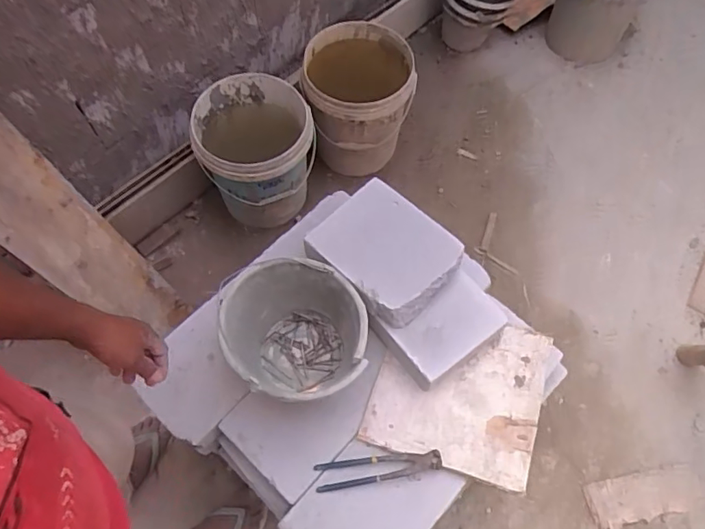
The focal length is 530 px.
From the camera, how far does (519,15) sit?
198.1cm

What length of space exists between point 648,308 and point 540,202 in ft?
1.448

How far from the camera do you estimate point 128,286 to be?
1.248 m

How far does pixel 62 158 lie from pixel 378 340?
999mm

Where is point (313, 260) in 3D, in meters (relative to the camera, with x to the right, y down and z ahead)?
(-0.069, -0.008, 0.936)

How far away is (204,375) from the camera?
1.009 meters

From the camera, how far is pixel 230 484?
1315mm

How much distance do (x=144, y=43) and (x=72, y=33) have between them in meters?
0.200

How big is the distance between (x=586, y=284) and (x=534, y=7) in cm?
123.2

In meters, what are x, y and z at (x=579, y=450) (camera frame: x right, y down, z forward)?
(0.598, 0.489, 1.388)

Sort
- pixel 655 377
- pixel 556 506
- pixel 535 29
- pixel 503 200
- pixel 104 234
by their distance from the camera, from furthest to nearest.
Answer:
pixel 535 29 > pixel 503 200 > pixel 655 377 > pixel 556 506 > pixel 104 234

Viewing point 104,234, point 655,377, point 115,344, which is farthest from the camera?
point 655,377

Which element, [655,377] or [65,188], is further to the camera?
[655,377]

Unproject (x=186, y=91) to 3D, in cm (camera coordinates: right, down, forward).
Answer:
(-49.6, -51.8, 157.9)

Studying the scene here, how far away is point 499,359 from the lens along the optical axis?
102.5cm

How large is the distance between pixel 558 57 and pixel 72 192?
6.061ft

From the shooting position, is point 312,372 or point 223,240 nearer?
point 312,372

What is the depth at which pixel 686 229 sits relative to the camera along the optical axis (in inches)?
67.00

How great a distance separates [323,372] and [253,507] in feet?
1.684

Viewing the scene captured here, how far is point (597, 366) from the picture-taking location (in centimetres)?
148.7

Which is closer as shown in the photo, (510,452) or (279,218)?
(510,452)

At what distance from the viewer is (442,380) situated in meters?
1.000

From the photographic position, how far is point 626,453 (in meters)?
1.388
